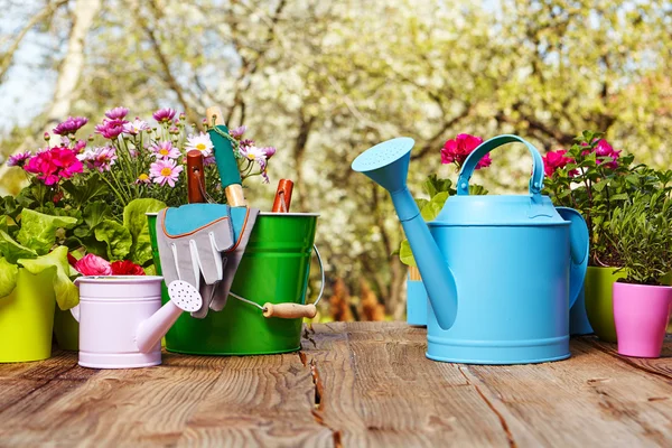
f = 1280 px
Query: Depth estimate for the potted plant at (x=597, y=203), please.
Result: 202.2cm
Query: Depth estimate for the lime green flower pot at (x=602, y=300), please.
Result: 198.6cm
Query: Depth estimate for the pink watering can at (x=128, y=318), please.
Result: 176.5cm
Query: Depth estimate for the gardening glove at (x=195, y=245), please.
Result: 177.2cm
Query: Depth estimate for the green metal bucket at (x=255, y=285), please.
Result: 183.7cm
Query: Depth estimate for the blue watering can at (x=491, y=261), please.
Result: 178.3cm
